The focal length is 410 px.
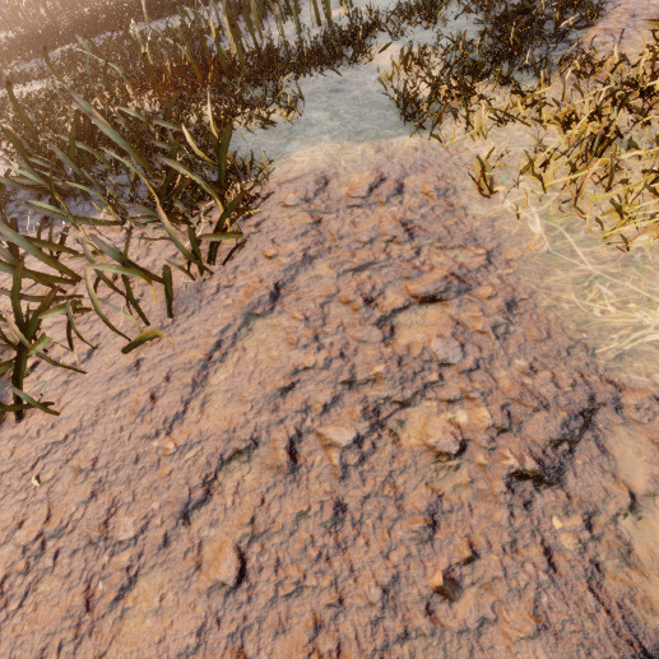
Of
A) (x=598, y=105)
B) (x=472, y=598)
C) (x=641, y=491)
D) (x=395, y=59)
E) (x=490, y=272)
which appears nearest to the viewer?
(x=472, y=598)

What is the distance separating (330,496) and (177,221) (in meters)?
2.93

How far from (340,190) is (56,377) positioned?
2866 millimetres

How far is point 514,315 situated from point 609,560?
1.42 m

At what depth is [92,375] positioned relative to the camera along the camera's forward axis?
2776 millimetres

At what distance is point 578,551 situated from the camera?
1744mm

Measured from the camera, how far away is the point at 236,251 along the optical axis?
350cm

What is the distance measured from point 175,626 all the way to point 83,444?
1.20 meters

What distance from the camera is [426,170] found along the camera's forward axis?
3986 millimetres

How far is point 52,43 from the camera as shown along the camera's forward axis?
12.9 metres

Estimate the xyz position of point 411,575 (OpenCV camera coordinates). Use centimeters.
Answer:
(34, 102, 174)

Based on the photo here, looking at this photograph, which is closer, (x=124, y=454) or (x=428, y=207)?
(x=124, y=454)

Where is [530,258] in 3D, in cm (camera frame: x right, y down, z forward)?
(149, -53, 302)

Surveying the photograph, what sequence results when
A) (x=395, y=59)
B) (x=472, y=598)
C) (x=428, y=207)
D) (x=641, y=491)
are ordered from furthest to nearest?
(x=395, y=59) → (x=428, y=207) → (x=641, y=491) → (x=472, y=598)

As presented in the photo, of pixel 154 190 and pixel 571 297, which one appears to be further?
pixel 154 190

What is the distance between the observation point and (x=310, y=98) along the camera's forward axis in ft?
18.2

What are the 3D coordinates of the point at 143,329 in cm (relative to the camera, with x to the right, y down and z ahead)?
(-138, 0, 300)

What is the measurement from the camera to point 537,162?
3784mm

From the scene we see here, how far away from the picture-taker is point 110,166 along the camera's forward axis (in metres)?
5.03

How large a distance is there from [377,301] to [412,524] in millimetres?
1481

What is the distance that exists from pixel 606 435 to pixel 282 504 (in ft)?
5.39

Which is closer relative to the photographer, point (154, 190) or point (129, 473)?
point (129, 473)

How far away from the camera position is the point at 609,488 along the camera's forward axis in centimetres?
190
